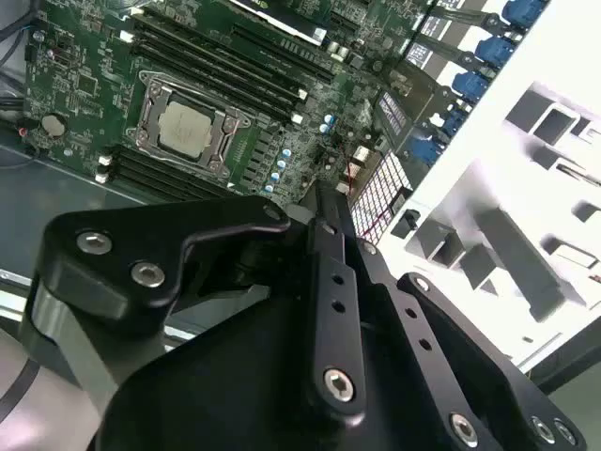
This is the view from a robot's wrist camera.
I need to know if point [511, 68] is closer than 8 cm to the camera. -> no
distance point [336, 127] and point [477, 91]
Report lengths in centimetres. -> 15.5
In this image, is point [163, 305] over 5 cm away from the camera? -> yes
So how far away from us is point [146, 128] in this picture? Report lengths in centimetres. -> 33.9
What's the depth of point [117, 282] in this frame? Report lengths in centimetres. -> 6.8
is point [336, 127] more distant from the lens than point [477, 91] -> yes
